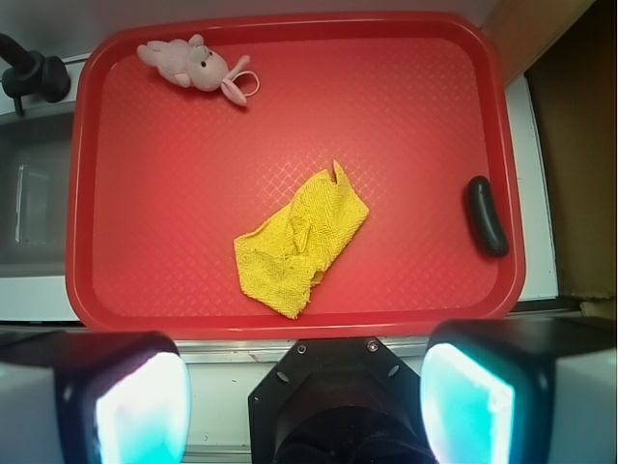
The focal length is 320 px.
Depth reading at the tray at (146, 243) in cm? If it isn't there, say null.
29.3 cm

What's the z-distance of the cloth at (296, 243) from the camera in cm? If it isn't there, say null.
27.2 cm

Tell me the distance between the surface at (418, 282) and the surface at (515, 192). I need it in cm.
11.9 cm

